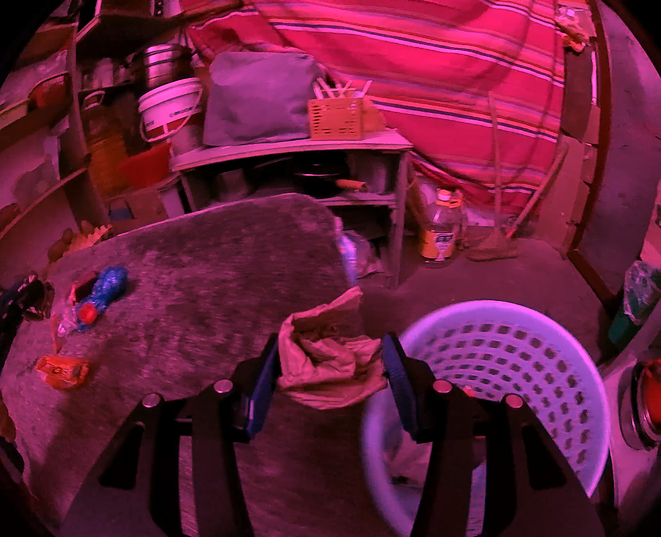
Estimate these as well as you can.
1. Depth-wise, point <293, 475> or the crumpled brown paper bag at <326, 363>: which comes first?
the crumpled brown paper bag at <326, 363>
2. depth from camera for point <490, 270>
1020 mm
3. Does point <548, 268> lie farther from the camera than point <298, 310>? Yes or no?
yes
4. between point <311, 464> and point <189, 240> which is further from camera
point <189, 240>
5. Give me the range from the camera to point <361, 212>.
1031 mm
